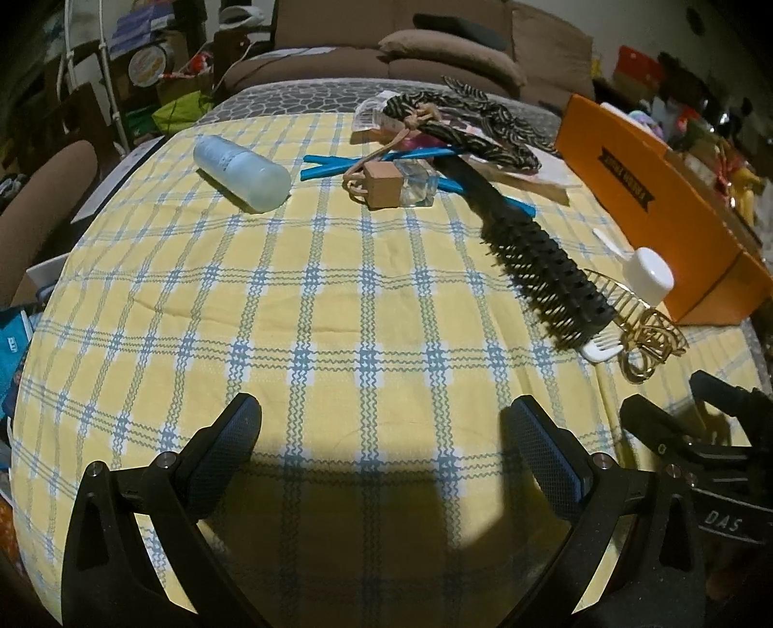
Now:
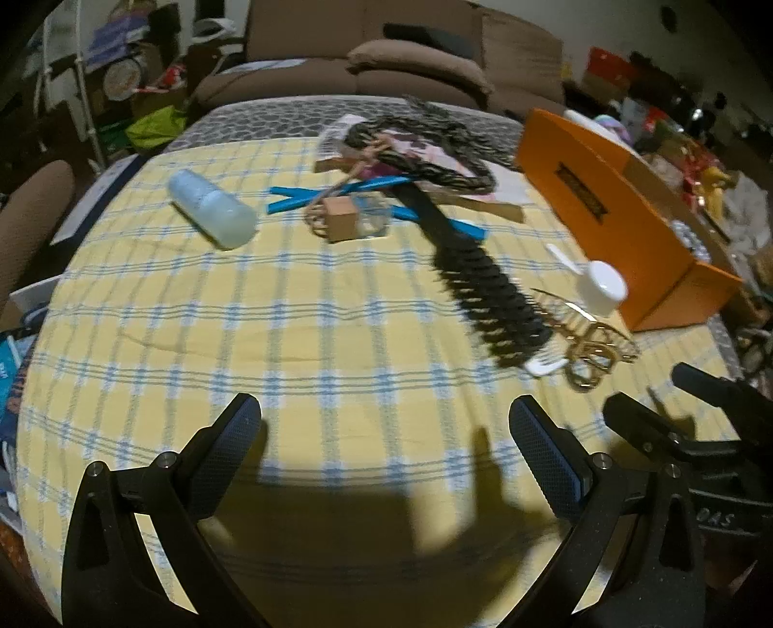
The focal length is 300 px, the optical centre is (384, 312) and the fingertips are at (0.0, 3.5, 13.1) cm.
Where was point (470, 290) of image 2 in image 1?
[524, 266]
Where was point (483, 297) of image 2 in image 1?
[539, 273]
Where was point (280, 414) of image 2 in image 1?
[308, 392]
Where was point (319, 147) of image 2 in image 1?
[356, 118]
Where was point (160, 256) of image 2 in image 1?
[182, 219]
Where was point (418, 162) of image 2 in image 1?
[464, 134]
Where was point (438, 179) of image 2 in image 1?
[484, 154]
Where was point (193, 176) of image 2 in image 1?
[222, 141]
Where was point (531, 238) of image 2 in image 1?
[577, 222]
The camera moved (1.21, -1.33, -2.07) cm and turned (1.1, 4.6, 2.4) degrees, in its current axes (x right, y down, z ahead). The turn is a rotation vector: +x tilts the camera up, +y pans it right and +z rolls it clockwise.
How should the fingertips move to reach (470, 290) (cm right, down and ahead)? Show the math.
Same point in image 1: (524, 266)
Lens distortion: too large to triangulate
Depth ~ 19.8 cm
Right of the camera ~ 5.9 cm
Down from the camera ~ -1.5 cm
Offset = (right, down, depth) - fingertips = (5.9, -1.5, 19.8) - (0.0, 3.5, 13.1) = (5.9, -5.0, 6.7) cm
Between the fingers? no
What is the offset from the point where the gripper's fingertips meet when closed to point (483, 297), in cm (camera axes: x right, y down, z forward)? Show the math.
Same point in image 1: (539, 273)
Lens distortion: too large to triangulate
Depth ~ 16.6 cm
Right of the camera ~ 5.7 cm
Down from the camera ~ -0.9 cm
Offset = (right, down, depth) - fingertips = (5.7, -0.9, 16.6) - (0.0, 3.5, 13.1) = (5.7, -4.4, 3.5) cm
Between the fingers? no
